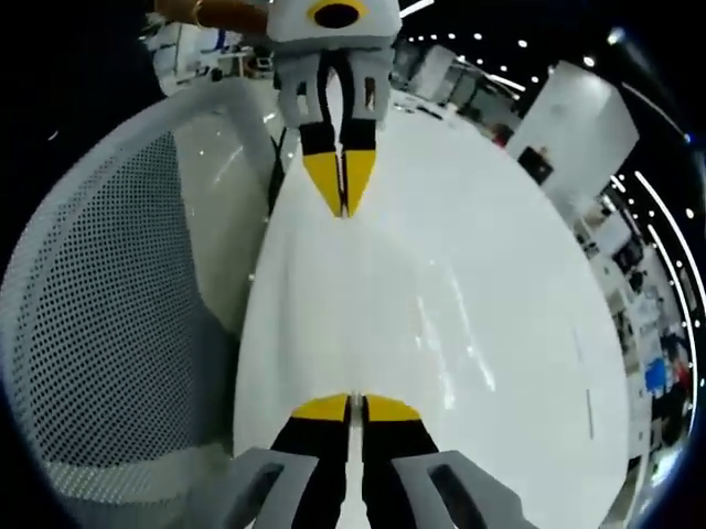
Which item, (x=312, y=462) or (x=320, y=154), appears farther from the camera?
(x=320, y=154)

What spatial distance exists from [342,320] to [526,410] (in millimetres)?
272

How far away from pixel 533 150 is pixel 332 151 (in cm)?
306.7

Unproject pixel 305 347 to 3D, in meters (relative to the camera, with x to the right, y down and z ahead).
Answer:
(-0.042, 0.057, 0.190)

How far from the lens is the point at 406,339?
0.224 meters

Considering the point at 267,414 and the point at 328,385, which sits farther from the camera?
the point at 328,385

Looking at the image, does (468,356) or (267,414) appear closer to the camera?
(267,414)

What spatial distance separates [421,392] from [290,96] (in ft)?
0.820

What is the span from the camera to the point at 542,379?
0.244 meters

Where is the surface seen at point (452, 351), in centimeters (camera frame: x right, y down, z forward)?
(10.7, 7.7, 23.1)

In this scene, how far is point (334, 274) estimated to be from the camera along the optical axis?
0.801ft

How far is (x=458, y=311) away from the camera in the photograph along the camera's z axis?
10.52 inches

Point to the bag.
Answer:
(351,314)

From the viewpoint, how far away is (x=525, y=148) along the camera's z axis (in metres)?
1.902

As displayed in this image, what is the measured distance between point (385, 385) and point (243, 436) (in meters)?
0.128

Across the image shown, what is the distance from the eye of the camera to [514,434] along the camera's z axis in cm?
18.4

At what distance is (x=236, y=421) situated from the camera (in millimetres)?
138

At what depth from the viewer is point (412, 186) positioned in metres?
0.420
